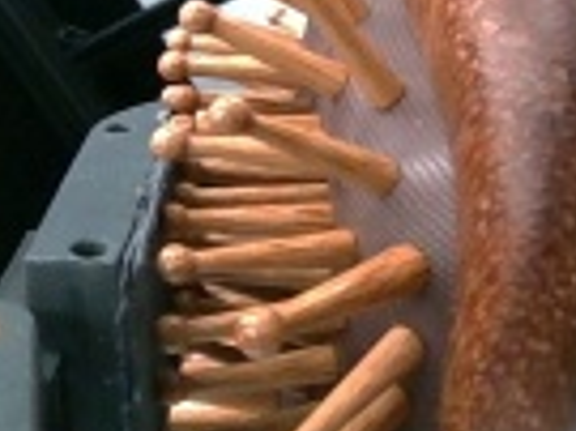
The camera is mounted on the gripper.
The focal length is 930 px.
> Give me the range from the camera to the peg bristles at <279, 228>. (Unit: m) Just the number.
0.094
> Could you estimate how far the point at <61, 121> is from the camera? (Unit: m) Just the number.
1.470
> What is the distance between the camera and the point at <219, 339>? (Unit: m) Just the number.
0.088
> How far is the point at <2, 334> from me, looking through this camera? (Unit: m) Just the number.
0.075
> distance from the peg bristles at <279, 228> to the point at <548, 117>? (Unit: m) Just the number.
0.032
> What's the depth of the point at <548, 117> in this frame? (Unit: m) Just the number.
0.071
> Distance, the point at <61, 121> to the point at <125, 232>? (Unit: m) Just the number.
1.435
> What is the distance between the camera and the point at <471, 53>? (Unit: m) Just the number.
0.077
